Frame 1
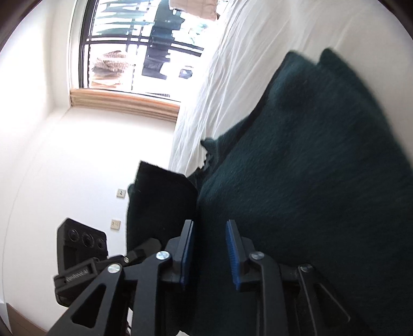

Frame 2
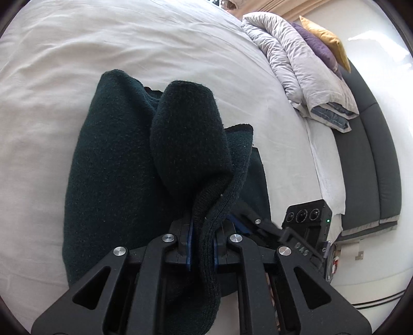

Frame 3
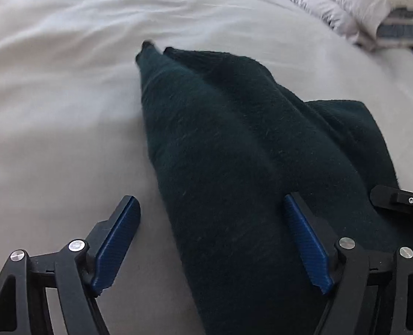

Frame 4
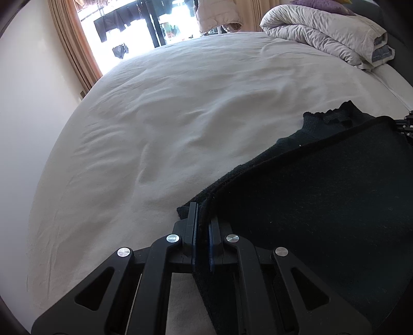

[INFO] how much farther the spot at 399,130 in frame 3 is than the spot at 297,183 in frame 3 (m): 0.18
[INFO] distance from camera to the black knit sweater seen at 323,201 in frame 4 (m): 0.11
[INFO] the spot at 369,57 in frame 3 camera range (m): 0.56
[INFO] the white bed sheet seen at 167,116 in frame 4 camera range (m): 0.25
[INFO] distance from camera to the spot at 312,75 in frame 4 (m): 0.30
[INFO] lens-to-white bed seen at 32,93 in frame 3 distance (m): 0.14
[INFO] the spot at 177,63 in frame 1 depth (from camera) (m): 2.74
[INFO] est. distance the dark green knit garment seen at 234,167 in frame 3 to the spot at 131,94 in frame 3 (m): 0.11
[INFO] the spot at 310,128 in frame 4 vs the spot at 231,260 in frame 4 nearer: spot at 231,260 in frame 4
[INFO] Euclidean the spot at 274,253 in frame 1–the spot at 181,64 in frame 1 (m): 3.43
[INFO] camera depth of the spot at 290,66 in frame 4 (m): 0.34
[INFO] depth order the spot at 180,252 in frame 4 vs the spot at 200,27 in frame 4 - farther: spot at 200,27 in frame 4
